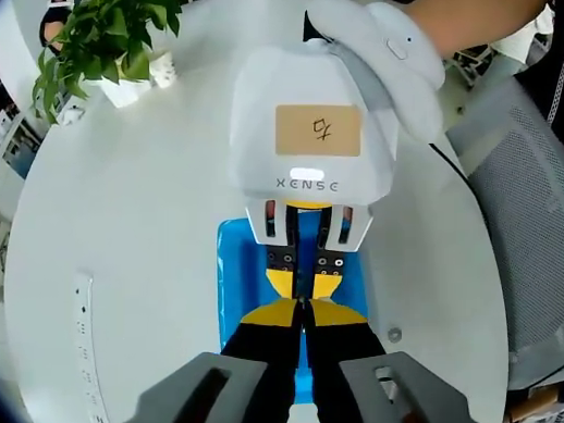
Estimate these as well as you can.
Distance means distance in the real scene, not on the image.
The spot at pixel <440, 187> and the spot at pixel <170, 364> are 404 millimetres apart.
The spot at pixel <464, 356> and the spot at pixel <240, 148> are 307 millimetres apart.
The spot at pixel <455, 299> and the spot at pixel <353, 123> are 256 millimetres apart.
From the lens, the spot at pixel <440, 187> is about 254 millimetres away.
